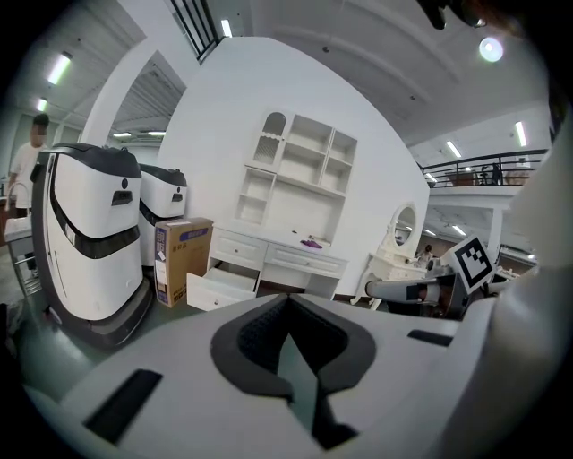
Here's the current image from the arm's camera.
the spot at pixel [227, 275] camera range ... 911 mm
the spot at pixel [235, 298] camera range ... 640 mm
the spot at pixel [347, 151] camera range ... 1299 mm
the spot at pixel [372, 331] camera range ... 47 mm
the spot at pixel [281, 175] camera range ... 1142 mm
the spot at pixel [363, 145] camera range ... 1366 mm
